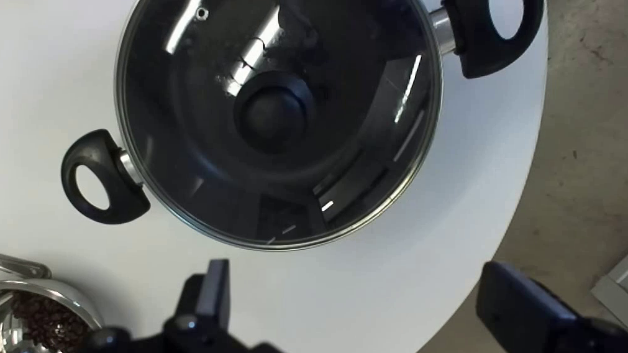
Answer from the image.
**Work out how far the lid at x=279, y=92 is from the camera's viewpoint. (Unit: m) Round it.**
Around 0.30 m.

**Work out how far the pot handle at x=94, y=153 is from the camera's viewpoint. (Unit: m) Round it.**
Around 0.38 m.

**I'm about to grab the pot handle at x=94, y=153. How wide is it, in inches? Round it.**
It measures about 2 in.

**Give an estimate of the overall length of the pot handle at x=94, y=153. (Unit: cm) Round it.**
It comes to about 8 cm.

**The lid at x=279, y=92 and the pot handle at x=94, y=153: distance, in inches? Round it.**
About 7 in.

